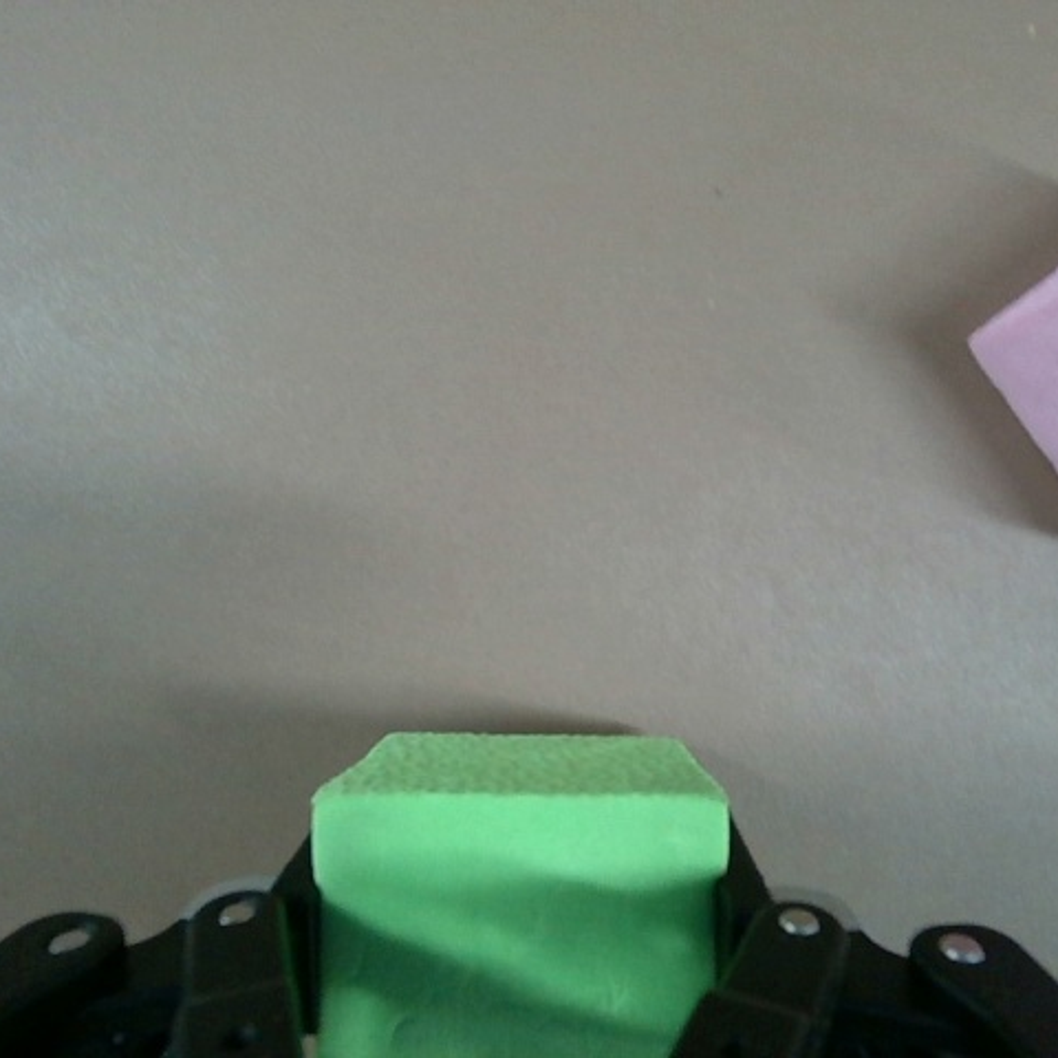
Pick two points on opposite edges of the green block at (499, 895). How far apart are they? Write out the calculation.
Physical span ≈ 5.4 cm
Edge pixels: (322, 895), (710, 895)
Apparent span = 710 − 322 = 388 px
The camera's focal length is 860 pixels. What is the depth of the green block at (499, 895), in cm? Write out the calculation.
Distance = focal length × physical span / apparent span = 860 × 5.4 / 388 = 12.0 cm
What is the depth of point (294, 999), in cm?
9.0
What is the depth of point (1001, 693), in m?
0.203
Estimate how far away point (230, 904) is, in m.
0.114
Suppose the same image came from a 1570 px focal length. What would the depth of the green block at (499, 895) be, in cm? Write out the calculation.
Distance = focal length × physical span / apparent span = 1570 × 5.4 / 388 = 21.9 cm
